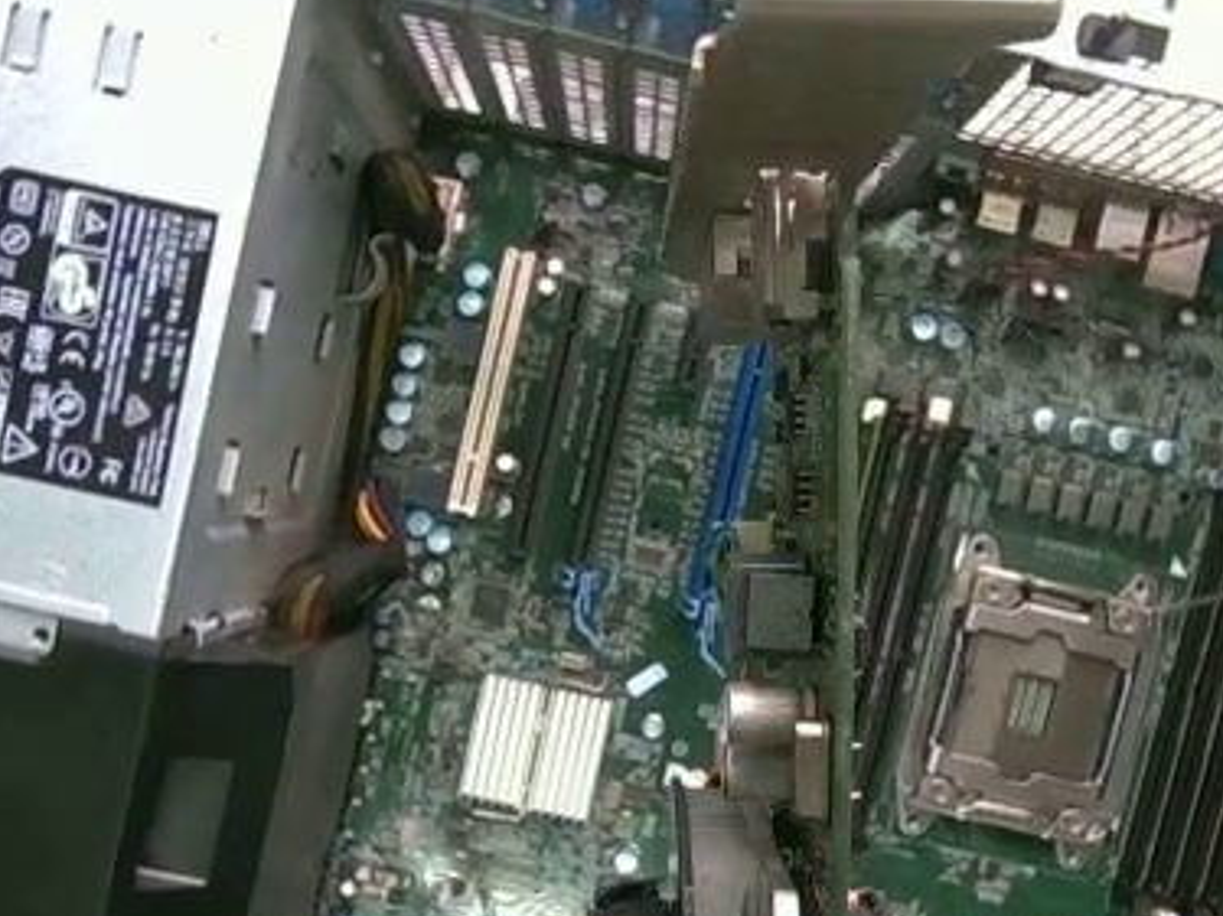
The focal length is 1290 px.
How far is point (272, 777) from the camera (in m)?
0.310
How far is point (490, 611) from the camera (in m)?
0.422
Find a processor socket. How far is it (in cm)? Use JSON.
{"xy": [1032, 695], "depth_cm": 42.6}
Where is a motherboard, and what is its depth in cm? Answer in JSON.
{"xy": [1103, 386], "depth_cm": 42.4}
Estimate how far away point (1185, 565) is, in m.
0.427
